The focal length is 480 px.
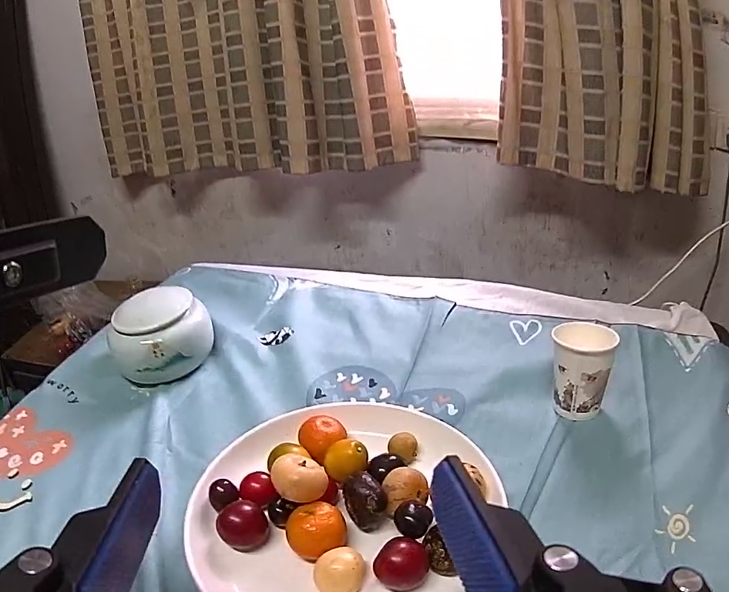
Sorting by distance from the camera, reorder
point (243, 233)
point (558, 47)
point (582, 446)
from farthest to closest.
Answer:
point (243, 233) → point (558, 47) → point (582, 446)

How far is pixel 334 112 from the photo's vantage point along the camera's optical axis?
0.98 metres

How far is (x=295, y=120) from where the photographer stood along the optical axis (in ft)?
3.06

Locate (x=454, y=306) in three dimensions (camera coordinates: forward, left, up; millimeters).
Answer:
(629, -121, -12)

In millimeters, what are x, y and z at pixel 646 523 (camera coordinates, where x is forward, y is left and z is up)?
(316, -247, -181)

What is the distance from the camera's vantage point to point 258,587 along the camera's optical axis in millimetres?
296

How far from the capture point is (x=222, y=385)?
0.52 m

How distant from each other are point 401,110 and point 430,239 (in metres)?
0.33

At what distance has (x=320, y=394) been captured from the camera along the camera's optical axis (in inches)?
19.76

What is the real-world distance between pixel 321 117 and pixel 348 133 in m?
0.08

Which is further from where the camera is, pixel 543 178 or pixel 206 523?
pixel 543 178

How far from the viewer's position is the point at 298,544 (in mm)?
312

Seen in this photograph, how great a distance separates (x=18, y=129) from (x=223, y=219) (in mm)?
813

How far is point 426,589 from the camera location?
0.29 m

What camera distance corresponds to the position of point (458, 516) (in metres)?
0.11

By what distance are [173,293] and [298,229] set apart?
71.9 centimetres

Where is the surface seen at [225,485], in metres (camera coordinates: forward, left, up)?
(0.350, 0.111, -0.153)

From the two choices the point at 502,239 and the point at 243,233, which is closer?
the point at 502,239

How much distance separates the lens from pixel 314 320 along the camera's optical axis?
2.063ft

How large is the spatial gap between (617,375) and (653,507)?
0.18m

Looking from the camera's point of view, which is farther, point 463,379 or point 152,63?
point 152,63

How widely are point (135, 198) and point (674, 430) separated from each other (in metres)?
1.48

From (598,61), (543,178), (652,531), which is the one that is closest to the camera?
(652,531)
